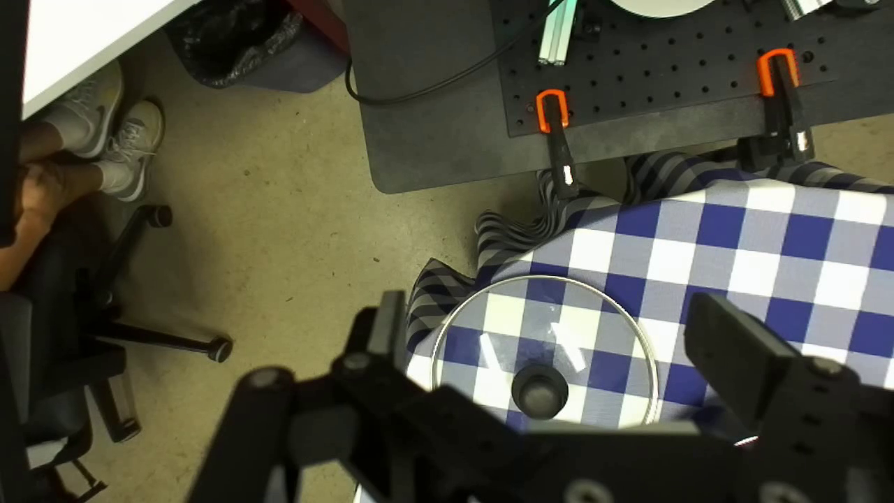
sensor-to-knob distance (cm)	53.4
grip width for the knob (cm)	6.2
